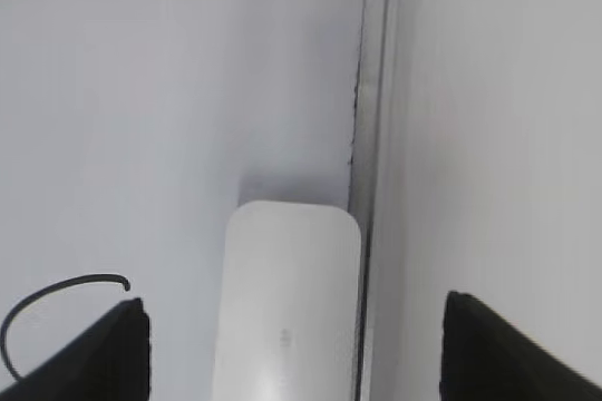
Does the eraser at 294,302 lie closer than 8cm to the tips of the claw?
A. Yes B. No
B.
